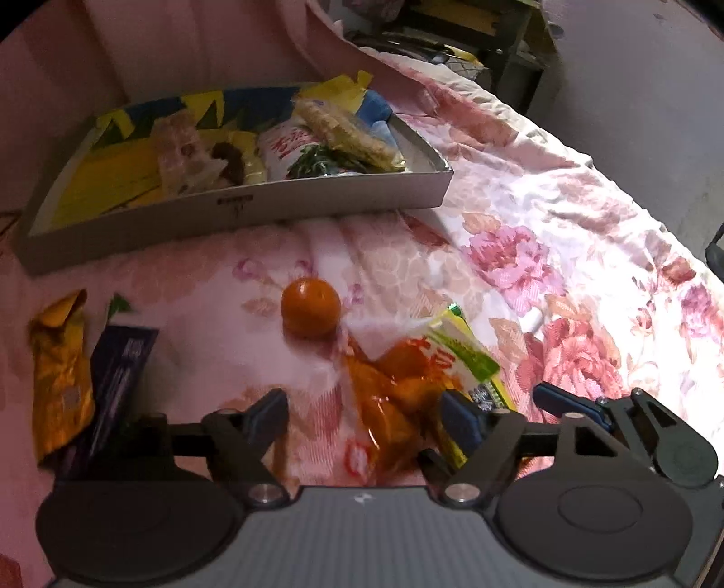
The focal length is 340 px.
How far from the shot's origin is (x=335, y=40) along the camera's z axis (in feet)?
1.065

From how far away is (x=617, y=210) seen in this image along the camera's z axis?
0.328 metres

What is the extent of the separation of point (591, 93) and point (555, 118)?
273 mm

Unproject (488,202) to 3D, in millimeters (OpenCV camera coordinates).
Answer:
(126, -114, 315)

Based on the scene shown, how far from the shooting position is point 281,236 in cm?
22.3

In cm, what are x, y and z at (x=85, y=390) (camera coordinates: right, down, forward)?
(-13.2, 3.6, 11.5)

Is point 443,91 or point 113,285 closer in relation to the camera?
point 113,285

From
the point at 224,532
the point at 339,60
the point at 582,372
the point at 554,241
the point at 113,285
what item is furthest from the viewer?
the point at 339,60

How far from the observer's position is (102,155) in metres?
0.252

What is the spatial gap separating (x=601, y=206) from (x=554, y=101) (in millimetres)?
1565

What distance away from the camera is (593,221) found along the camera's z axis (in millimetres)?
337

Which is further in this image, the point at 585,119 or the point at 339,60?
the point at 585,119

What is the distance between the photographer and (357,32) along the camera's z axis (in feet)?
1.628

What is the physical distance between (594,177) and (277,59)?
0.438 m

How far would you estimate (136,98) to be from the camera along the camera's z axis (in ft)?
0.894

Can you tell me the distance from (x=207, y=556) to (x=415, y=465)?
124 mm

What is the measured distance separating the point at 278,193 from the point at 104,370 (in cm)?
15.0

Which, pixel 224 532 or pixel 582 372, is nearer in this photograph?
pixel 224 532

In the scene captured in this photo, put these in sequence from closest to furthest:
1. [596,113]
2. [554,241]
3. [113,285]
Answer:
[113,285], [554,241], [596,113]

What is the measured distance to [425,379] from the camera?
0.490 feet

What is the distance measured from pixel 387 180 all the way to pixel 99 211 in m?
0.238

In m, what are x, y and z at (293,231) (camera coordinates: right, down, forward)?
(-0.050, -0.058, 0.227)

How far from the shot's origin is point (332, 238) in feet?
0.753
